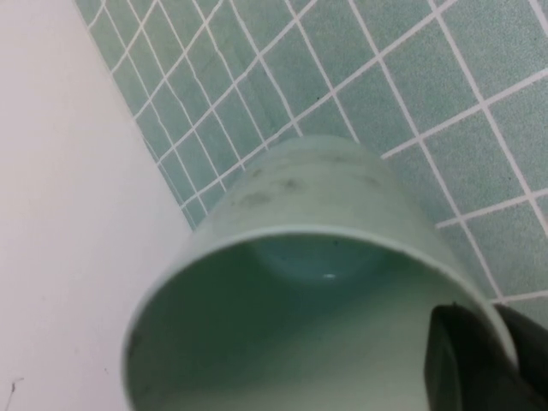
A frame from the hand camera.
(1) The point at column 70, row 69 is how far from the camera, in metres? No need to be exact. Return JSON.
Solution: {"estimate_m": 0.50}
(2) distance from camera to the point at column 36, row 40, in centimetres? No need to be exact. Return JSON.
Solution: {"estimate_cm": 49}
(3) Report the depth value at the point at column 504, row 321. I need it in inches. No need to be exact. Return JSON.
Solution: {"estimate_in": 4}
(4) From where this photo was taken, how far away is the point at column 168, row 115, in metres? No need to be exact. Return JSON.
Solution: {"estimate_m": 0.47}
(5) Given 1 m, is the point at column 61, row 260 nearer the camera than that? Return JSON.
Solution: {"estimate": true}
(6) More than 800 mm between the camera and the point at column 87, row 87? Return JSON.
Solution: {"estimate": false}
